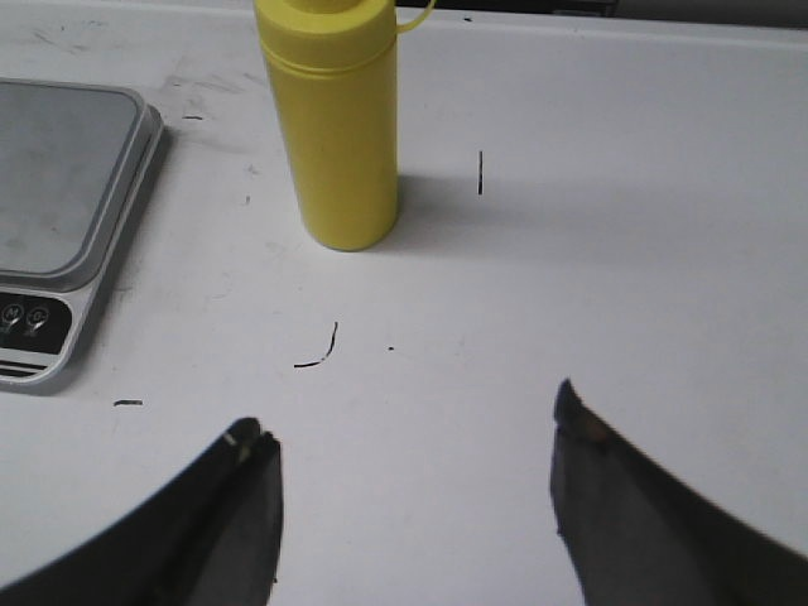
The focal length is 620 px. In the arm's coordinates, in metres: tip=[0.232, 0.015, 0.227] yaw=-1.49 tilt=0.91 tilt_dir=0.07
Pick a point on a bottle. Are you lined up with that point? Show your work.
Bottle: pixel (330, 49)
Where the gripper would land if lowered vertically: (417, 588)
Error right in the picture ≈ -0.030 m
Error up in the picture ≈ 0.186 m
Picture right, in the arm's axes = (cos(yaw), sin(yaw)) = (cos(-1.49), sin(-1.49)) = (0.081, -0.997)
Picture up, in the arm's axes = (-sin(yaw), cos(yaw)) = (0.997, 0.081)
Move = error right * picture right + error up * picture up = -0.030 * (0.081, -0.997) + 0.186 * (0.997, 0.081) = (0.183, 0.045) m
Target = tip + move = (0.232, 0.015) + (0.183, 0.045) = (0.415, 0.060) m
Length of the move = sqrt(0.183^2 + 0.045^2) = 0.188 m
Lined up (within 0.02 m)? 0.188 >= 0.02, so no
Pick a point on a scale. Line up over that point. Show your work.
Scale: pixel (77, 144)
Where the gripper would land if lowered vertically: (417, 588)
Error right in the picture ≈ -0.201 m
Error up in the picture ≈ 0.245 m
Picture right, in the arm's axes = (cos(yaw), sin(yaw)) = (cos(-1.49), sin(-1.49)) = (0.081, -0.997)
Picture up, in the arm's axes = (-sin(yaw), cos(yaw)) = (0.997, 0.081)
Move = error right * picture right + error up * picture up = -0.201 * (0.081, -0.997) + 0.245 * (0.997, 0.081) = (0.228, 0.220) m
Target = tip + move = (0.232, 0.015) + (0.228, 0.220) = (0.460, 0.235) m
Length of the move = sqrt(0.228^2 + 0.220^2) = 0.317 m
Already lined up (within 0.02 m)? 0.317 >= 0.02, so no
